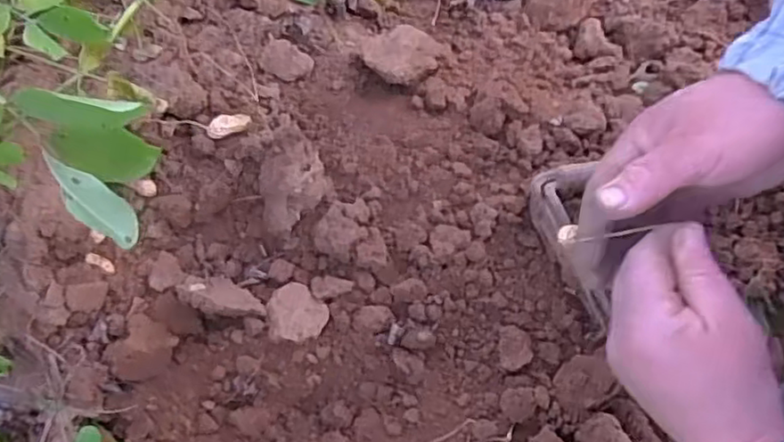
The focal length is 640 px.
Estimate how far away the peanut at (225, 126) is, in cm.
52.2
